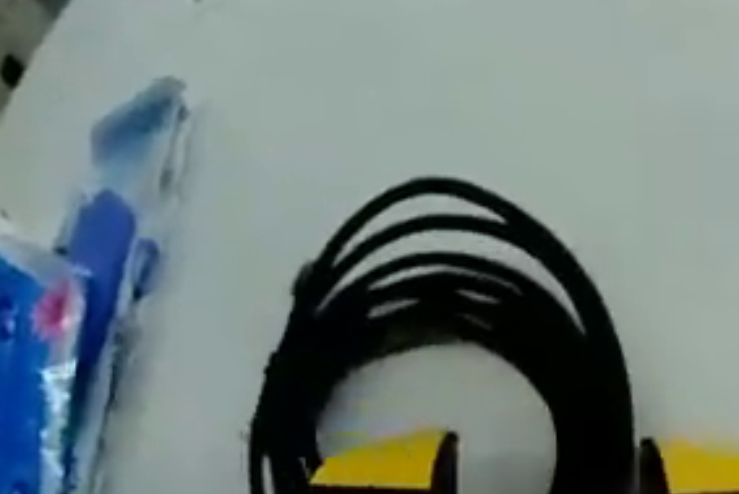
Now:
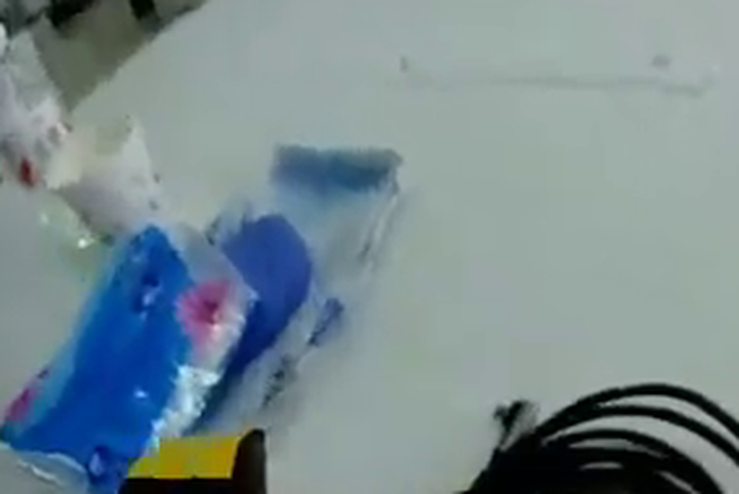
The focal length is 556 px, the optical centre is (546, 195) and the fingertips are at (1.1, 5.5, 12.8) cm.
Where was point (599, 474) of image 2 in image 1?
[395, 320]
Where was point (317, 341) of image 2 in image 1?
[142, 289]
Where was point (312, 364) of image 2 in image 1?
[149, 316]
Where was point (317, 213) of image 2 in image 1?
[131, 170]
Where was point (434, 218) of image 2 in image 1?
[234, 126]
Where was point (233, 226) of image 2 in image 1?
[74, 221]
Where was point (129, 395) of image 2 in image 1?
[21, 425]
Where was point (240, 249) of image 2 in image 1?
[79, 240]
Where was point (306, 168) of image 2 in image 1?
[116, 133]
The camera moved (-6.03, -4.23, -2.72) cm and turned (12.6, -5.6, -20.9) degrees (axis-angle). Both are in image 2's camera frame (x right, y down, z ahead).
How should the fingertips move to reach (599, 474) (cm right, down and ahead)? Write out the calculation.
In image 1: (395, 320)
Lens distortion: large, but it mostly cancels out here
Corrected for the turn = (395, 320) rotated by (-12.6, 5.6, 20.9) degrees = (385, 392)
Shift in x = 385 − 599 = -214 px
Pixels from centre = 385 − 546 = -161 px
Depth = (focal length × move right − pixels from centre × move ahead) ÷ shift = (556 × (-6.03) − (-161) × (-2.72)) ÷ (-214) = (-3352.68 − 437.92) ÷ (-214) = -3790.6 ÷ (-214) = 17.7 cm
Right of the camera ≈ 1.9 cm
Down from the camera ≈ 9.8 cm
From the fingertips = (right, down, depth) − fingertips = (1.9, 9.8, 17.7) − (1.1, 5.5, 12.8) = (0.8, 4.3, 4.9) cm
Between the fingers? no
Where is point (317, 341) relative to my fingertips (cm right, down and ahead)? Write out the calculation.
In image 1: (142, 289)
Lens distortion: too large to triangulate
Depth by eye ≈ 22.2 cm
Right of the camera ≈ -10.0 cm
Down from the camera ≈ 6.3 cm
From the fingertips = (right, down, depth) − fingertips = (-10.0, 6.3, 22.2) − (1.1, 5.5, 12.8) = (-11.1, 0.8, 9.4) cm
Between the fingers? no
